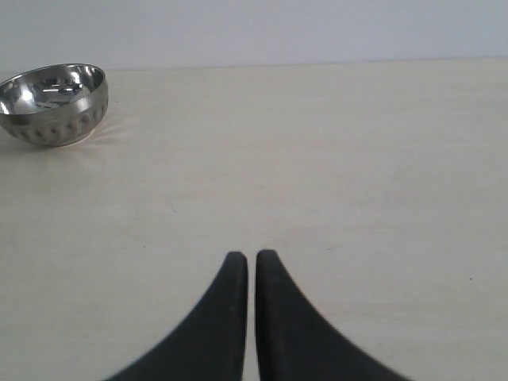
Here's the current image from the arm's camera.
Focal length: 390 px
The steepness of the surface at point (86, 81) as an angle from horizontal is 56 deg.
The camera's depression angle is 40 deg.
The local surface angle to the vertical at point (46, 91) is 44 deg.
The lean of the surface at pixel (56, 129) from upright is 21 deg.
